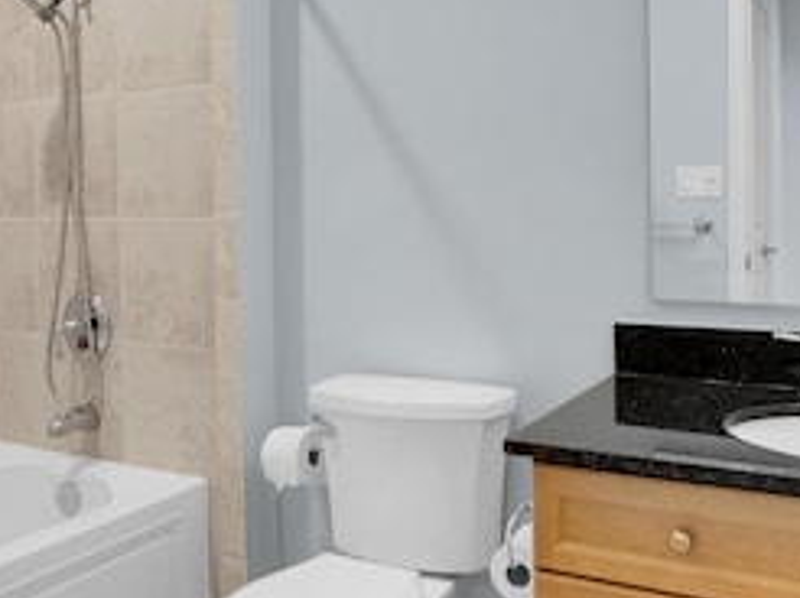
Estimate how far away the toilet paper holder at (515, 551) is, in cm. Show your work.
Opposite edges: (520, 503), (520, 590)
Actual size ≈ 16.3 cm
Size in pixels = 590 - 503 = 87 px
Focal length ≈ 970 px
Depth = focal length · actual size / size in pixels = 970 · 16.3 / 87 = 181.7 cm
